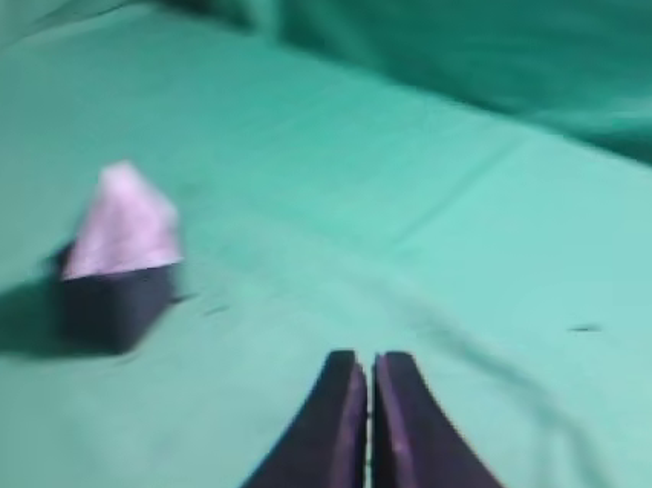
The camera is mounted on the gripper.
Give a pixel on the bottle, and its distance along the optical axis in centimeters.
I can't find the bottle in this picture.
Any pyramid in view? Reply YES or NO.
YES
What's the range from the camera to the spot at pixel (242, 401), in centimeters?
About 47.8 cm.
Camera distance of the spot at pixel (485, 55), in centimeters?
Maybe 80.5 cm.
